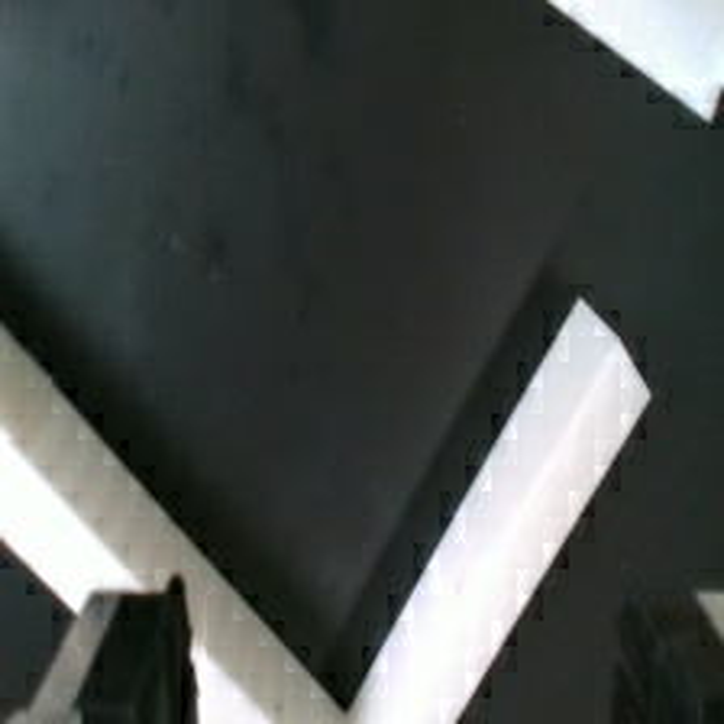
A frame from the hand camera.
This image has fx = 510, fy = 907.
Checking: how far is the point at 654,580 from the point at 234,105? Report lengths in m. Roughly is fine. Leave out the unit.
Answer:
0.22
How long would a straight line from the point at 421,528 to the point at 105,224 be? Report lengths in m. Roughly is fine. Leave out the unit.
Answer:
0.14
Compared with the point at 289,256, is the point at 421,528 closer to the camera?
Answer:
no
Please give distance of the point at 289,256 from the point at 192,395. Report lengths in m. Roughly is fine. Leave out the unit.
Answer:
0.05
